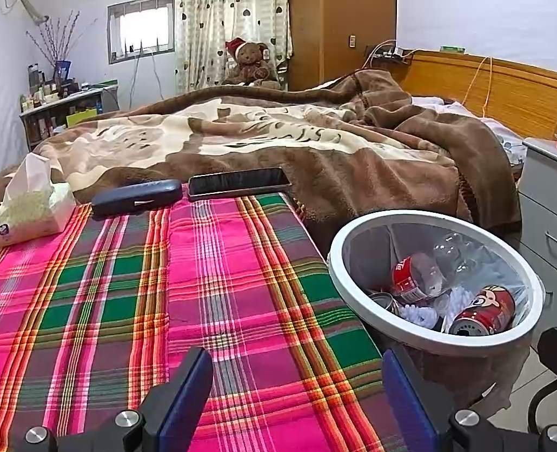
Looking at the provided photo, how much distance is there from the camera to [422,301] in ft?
1.192

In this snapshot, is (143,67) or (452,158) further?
(143,67)

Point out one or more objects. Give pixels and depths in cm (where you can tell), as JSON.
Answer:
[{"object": "phone", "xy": [238, 183], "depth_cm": 51.2}, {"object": "tissue pack", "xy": [27, 211], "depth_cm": 40.0}, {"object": "white trash bin", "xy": [343, 278], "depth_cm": 29.4}, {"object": "brown blanket", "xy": [304, 140]}, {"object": "plaid cloth", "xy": [97, 319], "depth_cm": 26.9}, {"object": "dark blue case", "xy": [135, 202], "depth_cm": 45.6}]

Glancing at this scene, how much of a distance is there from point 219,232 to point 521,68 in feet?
4.431

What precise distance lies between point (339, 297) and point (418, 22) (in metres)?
2.046

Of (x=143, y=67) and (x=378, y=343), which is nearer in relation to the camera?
(x=378, y=343)

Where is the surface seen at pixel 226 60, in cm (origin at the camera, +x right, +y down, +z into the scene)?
(-43.1, -134.2, 243.1)

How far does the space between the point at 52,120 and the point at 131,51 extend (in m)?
0.822

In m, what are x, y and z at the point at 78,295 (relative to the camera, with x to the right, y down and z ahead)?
(-0.211, 0.066, 0.299)

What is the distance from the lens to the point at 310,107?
1400mm

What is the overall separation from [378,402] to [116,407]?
18.3cm

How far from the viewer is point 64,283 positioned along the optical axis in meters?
0.319

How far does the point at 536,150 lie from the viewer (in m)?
0.681

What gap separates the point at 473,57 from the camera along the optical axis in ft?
3.985

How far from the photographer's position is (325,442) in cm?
16.9

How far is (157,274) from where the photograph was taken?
1.079 feet

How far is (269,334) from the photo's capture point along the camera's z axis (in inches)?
9.96
